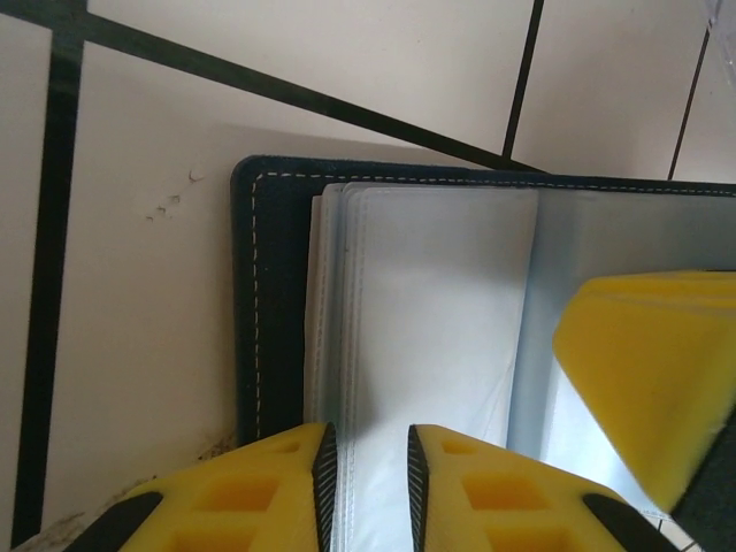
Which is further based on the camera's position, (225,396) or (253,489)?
(225,396)

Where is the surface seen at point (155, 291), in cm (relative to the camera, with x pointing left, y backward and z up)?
(3.7, -7.9, -0.2)

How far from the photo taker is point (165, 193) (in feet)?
0.253

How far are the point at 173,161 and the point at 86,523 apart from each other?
0.066m

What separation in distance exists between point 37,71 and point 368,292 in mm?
63

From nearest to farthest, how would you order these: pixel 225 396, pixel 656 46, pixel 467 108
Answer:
pixel 225 396 < pixel 467 108 < pixel 656 46

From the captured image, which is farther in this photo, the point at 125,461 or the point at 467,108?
the point at 467,108

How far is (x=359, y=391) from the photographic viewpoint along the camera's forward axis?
0.094 metres

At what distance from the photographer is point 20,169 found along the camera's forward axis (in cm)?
6.5

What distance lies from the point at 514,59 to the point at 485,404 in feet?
0.298

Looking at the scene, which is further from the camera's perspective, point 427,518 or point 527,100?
point 527,100

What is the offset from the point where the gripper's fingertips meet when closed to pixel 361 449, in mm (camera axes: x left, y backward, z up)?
(2, -5, -3)

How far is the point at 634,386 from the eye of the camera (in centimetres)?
8.1

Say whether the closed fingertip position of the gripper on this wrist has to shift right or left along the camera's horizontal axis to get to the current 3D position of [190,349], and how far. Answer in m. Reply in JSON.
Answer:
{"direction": "left", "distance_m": 0.034}

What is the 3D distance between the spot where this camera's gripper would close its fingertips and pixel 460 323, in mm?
35

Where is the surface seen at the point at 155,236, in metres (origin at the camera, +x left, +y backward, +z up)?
(0.036, -0.078, 0.007)

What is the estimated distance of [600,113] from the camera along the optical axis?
14.3 cm

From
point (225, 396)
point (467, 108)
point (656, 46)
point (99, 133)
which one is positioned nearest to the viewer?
point (99, 133)

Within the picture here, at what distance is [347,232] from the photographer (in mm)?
85

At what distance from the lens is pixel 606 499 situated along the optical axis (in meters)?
0.062

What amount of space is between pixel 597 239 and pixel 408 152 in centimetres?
5.5

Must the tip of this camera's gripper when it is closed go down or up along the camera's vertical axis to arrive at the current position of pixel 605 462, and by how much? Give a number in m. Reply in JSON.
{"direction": "down", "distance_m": 0.020}

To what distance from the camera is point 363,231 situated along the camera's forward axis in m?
0.088

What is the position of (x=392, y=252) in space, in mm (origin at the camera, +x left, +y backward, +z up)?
(-5, -93, 5)

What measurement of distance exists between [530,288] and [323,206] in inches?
2.65

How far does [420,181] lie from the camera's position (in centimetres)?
10.4

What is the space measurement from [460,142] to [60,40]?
0.271ft
